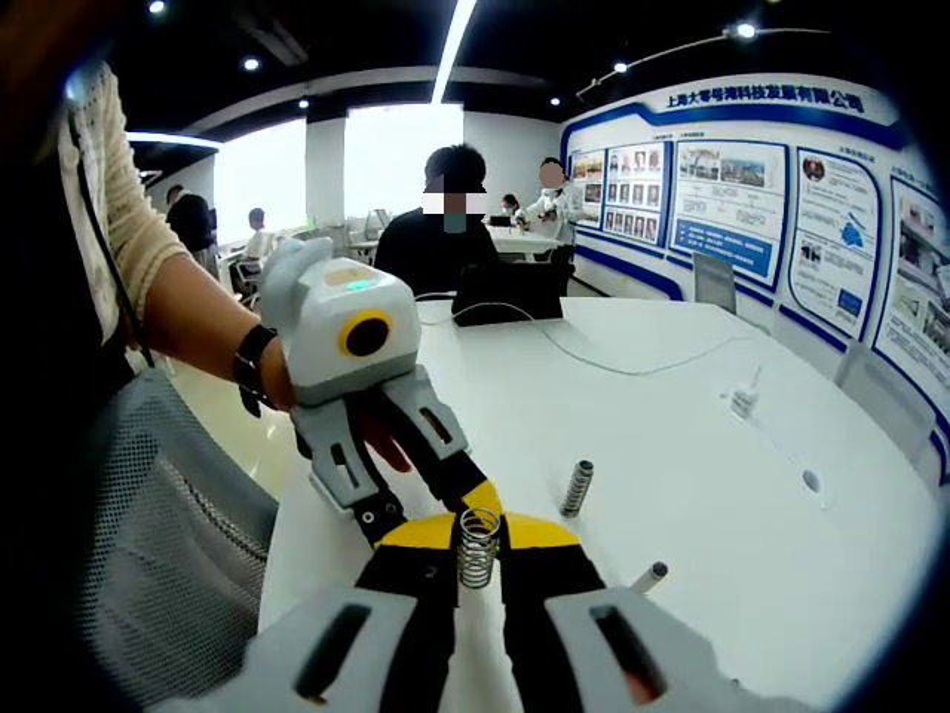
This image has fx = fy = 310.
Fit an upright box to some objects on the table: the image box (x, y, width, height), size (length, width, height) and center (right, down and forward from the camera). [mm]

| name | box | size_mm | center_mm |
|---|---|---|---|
| metal cylinder | [560, 460, 34, 58] | [13, 12, 56] | [78, 105, 217] |

